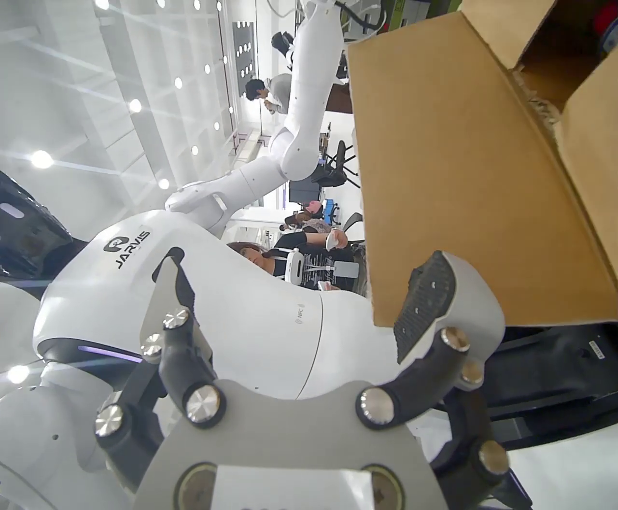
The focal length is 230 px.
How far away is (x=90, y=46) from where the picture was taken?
2.988 m

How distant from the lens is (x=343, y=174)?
3314 millimetres

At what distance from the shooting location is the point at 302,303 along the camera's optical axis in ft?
1.355

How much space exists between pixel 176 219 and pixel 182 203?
17.3 cm

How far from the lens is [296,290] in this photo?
17.36 inches

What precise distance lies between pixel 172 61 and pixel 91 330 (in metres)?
6.235

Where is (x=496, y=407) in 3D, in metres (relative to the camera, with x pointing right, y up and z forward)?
(0.471, -0.394, 0.528)

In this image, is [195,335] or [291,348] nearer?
[195,335]

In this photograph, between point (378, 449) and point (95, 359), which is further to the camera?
point (95, 359)

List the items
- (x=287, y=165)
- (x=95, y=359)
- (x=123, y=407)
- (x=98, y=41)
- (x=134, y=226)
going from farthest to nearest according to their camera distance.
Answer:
1. (x=98, y=41)
2. (x=287, y=165)
3. (x=134, y=226)
4. (x=95, y=359)
5. (x=123, y=407)

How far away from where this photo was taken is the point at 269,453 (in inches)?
1.93

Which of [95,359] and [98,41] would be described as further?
[98,41]

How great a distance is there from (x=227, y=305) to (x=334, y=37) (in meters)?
0.460

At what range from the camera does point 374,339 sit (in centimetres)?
38.7

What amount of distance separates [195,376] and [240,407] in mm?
18

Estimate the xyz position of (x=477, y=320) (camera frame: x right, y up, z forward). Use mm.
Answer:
(56, -24, 73)

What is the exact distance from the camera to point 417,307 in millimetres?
87

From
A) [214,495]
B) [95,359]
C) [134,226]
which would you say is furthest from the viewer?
[134,226]

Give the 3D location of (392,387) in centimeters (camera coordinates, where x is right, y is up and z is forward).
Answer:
(2.3, -3.8, 6.1)

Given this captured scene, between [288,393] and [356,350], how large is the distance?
12.7cm

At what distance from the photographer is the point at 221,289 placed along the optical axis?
1.204 ft

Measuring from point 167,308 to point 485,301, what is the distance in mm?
117

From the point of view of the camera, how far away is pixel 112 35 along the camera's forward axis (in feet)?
10.651
